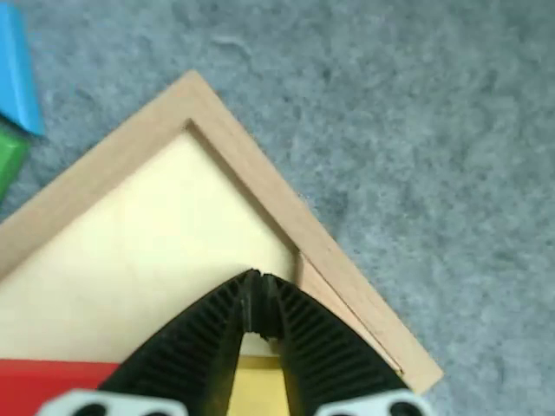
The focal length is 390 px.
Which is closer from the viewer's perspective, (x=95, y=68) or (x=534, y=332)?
(x=95, y=68)

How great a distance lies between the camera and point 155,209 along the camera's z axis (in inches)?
4.56

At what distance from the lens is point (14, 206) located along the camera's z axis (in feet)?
0.37

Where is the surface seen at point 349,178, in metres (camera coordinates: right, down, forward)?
(0.020, -0.010, 0.123)

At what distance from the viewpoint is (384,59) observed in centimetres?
12.1

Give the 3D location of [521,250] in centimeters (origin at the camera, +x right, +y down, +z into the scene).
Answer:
(7.8, 1.4, 13.1)

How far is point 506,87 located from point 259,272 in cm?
9.8

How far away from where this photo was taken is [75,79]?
0.368ft

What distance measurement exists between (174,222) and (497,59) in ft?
0.37

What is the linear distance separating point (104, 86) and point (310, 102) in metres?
0.06

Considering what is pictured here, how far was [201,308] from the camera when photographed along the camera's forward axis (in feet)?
0.33

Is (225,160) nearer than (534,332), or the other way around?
(225,160)

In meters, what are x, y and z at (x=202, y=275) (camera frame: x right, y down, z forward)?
(-0.026, 0.020, 0.119)

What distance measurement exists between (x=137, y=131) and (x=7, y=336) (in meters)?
0.07

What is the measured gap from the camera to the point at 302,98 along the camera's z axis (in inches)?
4.70

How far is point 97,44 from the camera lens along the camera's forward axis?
0.367 ft

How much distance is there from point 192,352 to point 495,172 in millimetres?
107

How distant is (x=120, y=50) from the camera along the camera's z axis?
11.3 cm

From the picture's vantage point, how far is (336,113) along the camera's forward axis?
121 millimetres

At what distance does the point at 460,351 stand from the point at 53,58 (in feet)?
0.51
